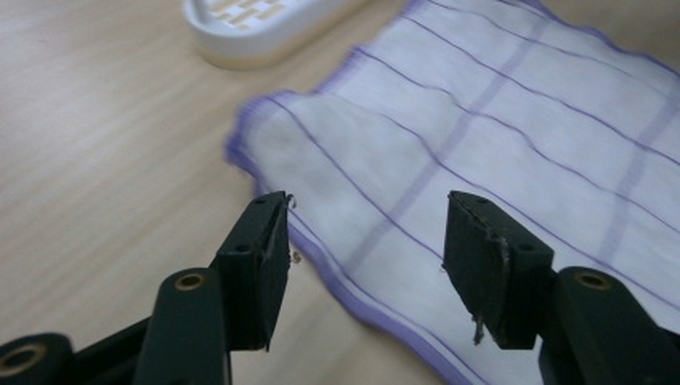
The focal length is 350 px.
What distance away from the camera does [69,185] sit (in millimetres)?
173

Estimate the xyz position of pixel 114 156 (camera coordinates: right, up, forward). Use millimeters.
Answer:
(-119, 19, 183)

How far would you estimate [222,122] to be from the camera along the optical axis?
7.75 inches

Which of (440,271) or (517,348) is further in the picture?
(440,271)

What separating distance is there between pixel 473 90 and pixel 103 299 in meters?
0.225

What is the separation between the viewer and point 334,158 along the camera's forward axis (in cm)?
18.7

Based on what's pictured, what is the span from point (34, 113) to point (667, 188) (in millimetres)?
351

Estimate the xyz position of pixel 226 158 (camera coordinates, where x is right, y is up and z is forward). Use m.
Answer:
(-0.060, 0.018, 0.185)

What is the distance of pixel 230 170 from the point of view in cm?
18.1

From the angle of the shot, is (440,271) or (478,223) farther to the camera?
(440,271)

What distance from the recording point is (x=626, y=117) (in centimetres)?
20.9

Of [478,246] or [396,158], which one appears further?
[396,158]

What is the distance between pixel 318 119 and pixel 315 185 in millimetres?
44

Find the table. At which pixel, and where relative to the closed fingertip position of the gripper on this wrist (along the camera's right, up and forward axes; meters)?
(97, 145), offset (-0.140, 0.033, 0.073)

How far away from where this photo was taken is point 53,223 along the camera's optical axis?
0.163 metres

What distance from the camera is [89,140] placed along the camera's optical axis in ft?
0.615

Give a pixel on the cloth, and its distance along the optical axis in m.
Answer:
[496,151], 0.193 m

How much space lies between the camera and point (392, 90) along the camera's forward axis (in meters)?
0.213

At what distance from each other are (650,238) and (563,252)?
4.7cm
